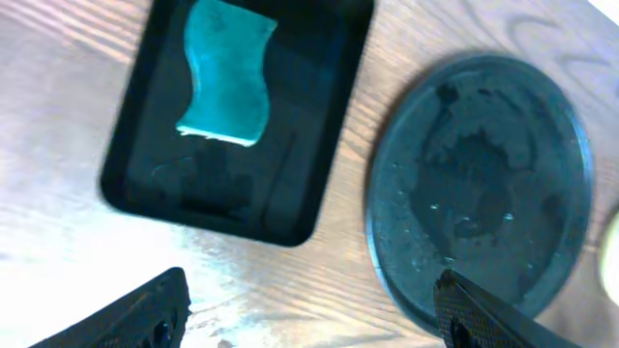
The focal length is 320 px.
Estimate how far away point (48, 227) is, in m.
0.267
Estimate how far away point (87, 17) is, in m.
0.266
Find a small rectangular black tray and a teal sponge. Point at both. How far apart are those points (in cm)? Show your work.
Small rectangular black tray: pixel (318, 126), depth ≈ 33.4 cm
Teal sponge: pixel (224, 73), depth ≈ 27.6 cm
Gap across the image ≈ 9.2 cm
Depth gap = 33.4 - 27.6 = 5.8 cm
Distance = √(gap across the image² + depth gap²) = √(9.2² + 5.8²) = 10.9 cm
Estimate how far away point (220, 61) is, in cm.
27.4
